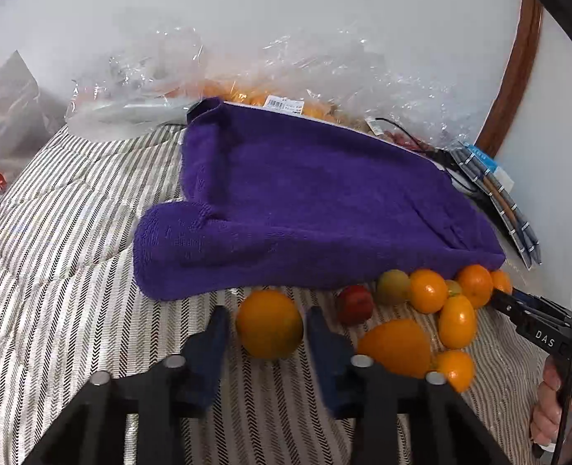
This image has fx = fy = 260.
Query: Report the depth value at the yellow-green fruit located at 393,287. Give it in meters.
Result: Its depth is about 0.160 m.
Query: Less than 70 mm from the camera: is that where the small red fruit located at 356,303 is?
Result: no
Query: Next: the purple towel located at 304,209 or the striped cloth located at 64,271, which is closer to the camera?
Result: I'd say the striped cloth.
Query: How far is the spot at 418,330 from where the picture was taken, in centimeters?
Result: It's roughly 11.5 cm from the lens.
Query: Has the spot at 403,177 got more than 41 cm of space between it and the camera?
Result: no
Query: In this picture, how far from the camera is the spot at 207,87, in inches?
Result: 13.2 in or so.
